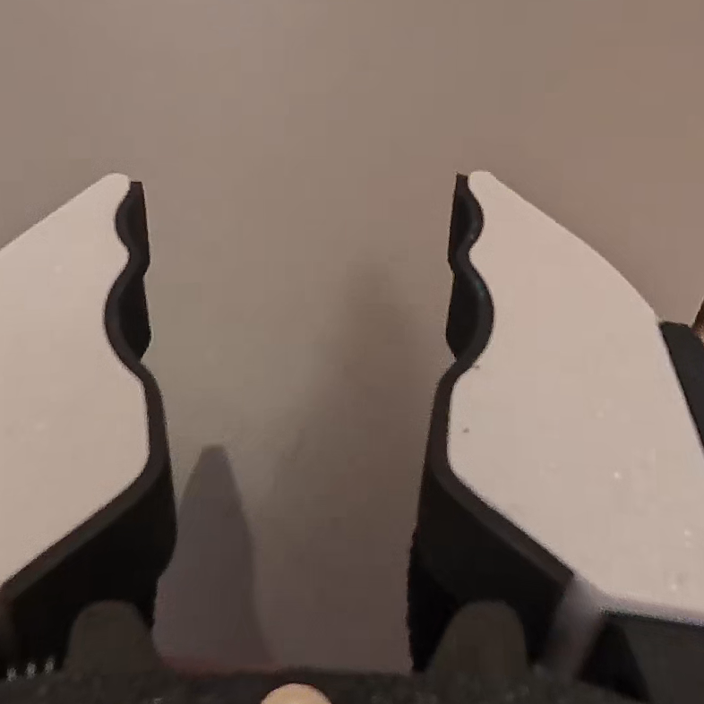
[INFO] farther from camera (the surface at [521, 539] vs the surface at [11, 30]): The surface at [11, 30].
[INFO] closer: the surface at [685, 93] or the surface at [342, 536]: The surface at [342, 536].
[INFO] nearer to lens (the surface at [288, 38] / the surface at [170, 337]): The surface at [170, 337].
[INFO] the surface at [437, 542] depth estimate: 3.1 in.
